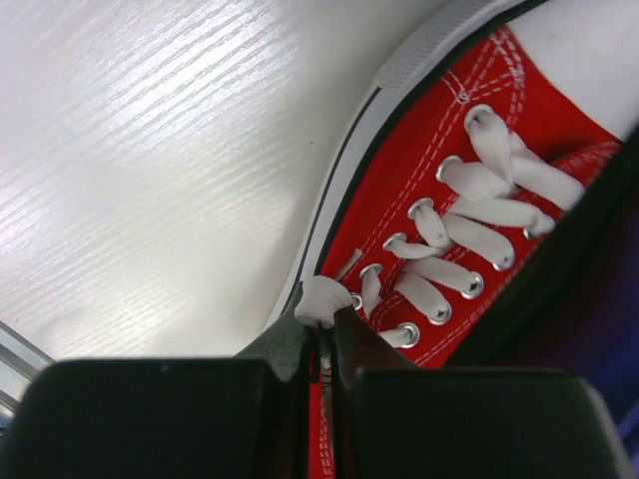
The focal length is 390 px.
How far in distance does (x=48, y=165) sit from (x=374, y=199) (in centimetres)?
14.4

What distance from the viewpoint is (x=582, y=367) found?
0.132 m

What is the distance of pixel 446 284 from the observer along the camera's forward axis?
0.142 metres

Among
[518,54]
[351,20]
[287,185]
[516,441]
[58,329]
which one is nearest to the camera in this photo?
[516,441]

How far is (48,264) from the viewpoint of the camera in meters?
0.193

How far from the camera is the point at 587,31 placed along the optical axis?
120 millimetres

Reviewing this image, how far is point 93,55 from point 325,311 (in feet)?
0.445

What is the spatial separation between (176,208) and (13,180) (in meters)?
0.071

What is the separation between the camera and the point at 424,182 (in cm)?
13.5

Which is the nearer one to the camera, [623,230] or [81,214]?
[623,230]

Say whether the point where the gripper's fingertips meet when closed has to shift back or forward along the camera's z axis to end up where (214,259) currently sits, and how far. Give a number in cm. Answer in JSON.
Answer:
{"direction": "forward", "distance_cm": 4.8}

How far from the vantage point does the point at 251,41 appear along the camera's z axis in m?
0.152

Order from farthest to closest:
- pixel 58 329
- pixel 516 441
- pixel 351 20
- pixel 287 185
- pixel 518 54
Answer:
pixel 58 329 > pixel 287 185 > pixel 351 20 > pixel 518 54 > pixel 516 441

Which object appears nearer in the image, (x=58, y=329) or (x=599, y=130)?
(x=599, y=130)

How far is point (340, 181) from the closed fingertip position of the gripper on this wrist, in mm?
42

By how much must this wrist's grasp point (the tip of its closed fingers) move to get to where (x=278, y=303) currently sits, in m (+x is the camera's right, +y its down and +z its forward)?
(-0.023, 0.015, 0.061)

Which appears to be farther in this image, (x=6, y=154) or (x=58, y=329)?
(x=58, y=329)

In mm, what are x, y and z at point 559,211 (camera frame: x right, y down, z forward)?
(85, -11, 141)

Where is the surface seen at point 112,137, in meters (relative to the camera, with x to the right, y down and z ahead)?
(-0.091, -0.044, 0.166)

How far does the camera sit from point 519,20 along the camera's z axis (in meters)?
0.120

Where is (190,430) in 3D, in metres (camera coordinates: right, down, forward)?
(-0.011, 0.015, 0.031)

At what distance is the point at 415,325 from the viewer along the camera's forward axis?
0.143m

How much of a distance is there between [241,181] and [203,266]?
0.051 m

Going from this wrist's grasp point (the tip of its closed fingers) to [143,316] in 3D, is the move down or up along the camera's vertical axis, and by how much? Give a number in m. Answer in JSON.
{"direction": "down", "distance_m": 0.022}

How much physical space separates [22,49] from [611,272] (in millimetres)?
231

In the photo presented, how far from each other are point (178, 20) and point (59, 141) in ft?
0.240

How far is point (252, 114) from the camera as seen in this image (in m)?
0.165
